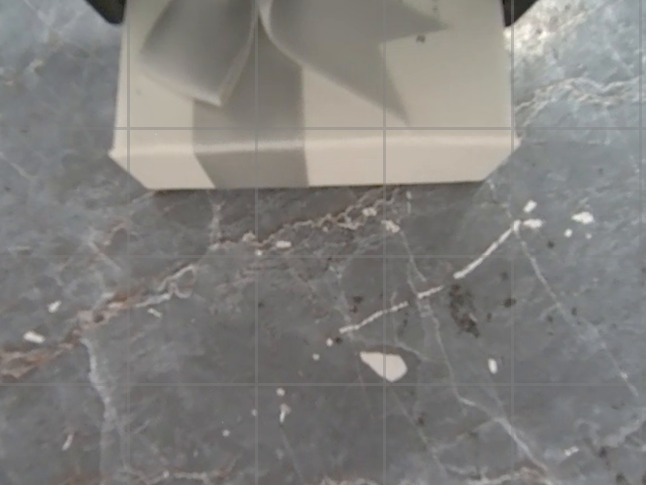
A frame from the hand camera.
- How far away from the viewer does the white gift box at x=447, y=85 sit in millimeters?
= 80
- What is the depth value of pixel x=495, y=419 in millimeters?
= 89
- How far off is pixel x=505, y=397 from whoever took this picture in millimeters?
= 90
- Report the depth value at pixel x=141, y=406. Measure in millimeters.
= 90
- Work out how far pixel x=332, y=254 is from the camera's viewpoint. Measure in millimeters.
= 96
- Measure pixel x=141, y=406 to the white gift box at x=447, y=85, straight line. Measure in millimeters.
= 83
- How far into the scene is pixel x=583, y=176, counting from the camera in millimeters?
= 99
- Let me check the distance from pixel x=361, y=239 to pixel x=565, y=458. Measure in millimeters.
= 56
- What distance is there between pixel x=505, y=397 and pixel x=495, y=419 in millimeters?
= 5
